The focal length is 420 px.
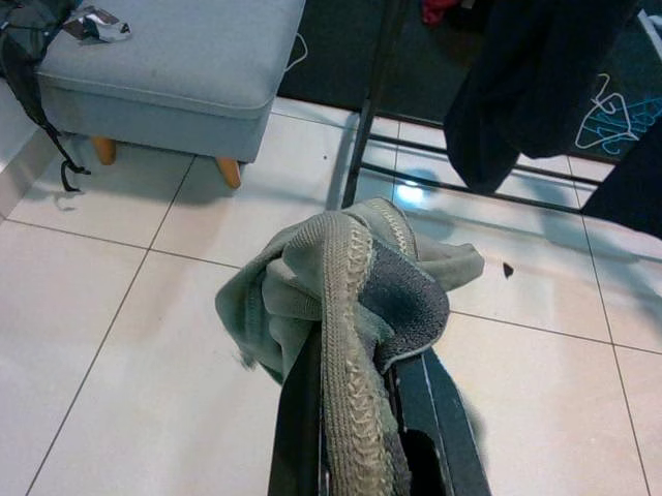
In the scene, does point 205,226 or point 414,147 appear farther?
point 414,147

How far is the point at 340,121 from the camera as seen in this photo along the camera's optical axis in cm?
119.3

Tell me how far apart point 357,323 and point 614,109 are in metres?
1.642

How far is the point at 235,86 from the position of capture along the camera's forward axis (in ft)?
2.400

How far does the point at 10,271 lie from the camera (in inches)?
32.88

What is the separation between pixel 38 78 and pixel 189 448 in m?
0.697

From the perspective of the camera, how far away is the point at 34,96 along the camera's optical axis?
0.723 meters

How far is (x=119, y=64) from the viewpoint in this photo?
2.350 ft

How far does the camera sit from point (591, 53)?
0.538 meters

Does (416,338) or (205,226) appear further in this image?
(205,226)

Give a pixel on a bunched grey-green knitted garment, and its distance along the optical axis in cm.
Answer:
(347,300), 7.6 cm

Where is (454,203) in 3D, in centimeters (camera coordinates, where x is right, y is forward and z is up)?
(31.0, 108.0, 10.9)

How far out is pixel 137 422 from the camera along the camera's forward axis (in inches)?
28.39

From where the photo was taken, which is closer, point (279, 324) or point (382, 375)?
point (382, 375)

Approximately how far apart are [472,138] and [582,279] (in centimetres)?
49.4

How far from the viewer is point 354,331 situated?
7.3 cm

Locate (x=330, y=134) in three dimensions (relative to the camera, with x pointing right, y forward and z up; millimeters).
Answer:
(-12, 1158, 306)

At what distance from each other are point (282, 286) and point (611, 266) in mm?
1166
